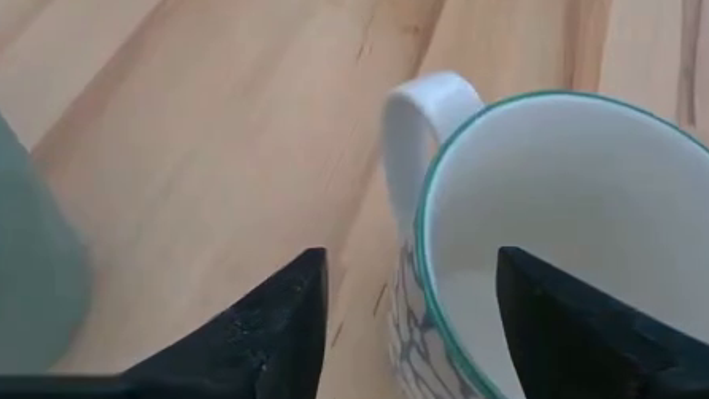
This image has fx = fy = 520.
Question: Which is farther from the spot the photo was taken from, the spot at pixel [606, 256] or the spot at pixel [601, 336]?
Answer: the spot at pixel [606, 256]

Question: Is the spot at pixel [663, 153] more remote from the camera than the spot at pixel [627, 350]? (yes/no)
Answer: yes

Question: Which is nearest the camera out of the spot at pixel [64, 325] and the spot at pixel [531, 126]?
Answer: the spot at pixel [531, 126]

